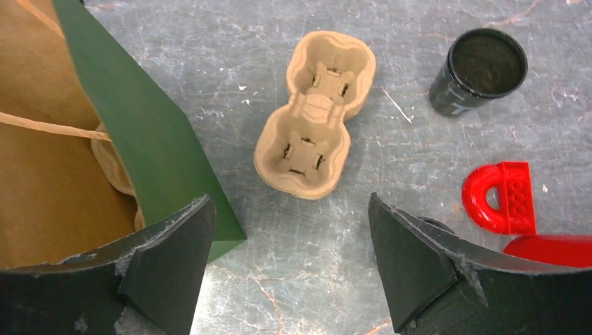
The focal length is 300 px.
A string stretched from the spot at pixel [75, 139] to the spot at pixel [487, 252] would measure 15 inches.
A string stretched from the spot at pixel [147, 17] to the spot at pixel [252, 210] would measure 14 inches.
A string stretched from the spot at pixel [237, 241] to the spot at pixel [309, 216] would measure 4 inches.
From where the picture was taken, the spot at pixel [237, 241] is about 15 inches away.
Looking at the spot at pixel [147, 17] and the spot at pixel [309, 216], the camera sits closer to the spot at pixel [309, 216].
